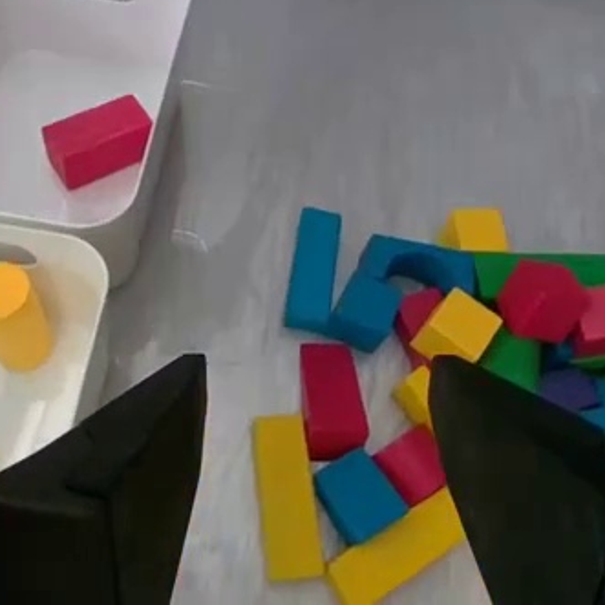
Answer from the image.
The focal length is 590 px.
Carrying the red block @ (x=97, y=141) to the yellow block @ (x=291, y=540) means a horizontal move to the right in the frame.
direction to move the blue block @ (x=364, y=505) to reach the red block @ (x=97, y=141), left or right: left
The red block @ (x=97, y=141) is the target; the vertical direction the yellow block @ (x=291, y=540) needs to travel in the image is up.
The way the red block @ (x=97, y=141) must go, vertically in the frame, to land at the blue block @ (x=364, y=505) is down.
